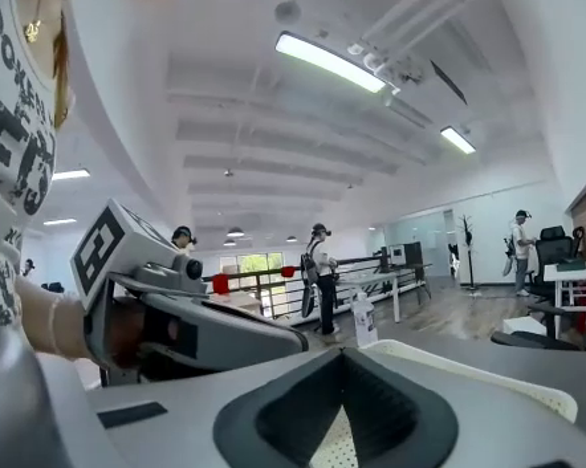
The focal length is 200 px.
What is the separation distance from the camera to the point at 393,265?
393.8 cm

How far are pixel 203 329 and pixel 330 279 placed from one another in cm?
281.6

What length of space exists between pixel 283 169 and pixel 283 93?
2588mm

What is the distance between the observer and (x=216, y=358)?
4.19 inches

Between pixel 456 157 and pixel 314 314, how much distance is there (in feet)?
16.189

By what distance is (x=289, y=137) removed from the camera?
4.153m

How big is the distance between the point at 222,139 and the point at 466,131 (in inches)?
170.57

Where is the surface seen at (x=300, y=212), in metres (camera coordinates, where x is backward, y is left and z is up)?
(-6.645, -0.227, 0.699)

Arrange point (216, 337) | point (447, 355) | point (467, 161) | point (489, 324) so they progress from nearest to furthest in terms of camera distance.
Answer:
point (216, 337), point (447, 355), point (489, 324), point (467, 161)

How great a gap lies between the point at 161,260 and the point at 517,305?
3839 mm

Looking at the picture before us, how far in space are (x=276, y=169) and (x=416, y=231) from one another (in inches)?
163.14

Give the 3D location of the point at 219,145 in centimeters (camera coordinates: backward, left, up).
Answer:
(-420.1, 161.1, 187.4)

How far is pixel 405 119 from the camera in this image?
3162 millimetres

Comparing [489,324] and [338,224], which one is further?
[338,224]

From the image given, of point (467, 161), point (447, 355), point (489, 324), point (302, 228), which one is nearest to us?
point (447, 355)

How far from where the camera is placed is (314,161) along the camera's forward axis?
5.174 m

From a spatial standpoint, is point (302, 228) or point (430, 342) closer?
point (430, 342)

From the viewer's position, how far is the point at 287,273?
3.485 m

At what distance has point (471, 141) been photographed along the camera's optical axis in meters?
2.898

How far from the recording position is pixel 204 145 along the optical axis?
412.8 centimetres

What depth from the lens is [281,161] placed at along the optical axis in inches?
202.58

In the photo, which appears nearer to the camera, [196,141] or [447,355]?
[447,355]

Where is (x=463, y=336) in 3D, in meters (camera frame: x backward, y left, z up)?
(-1.571, -1.883, -1.171)
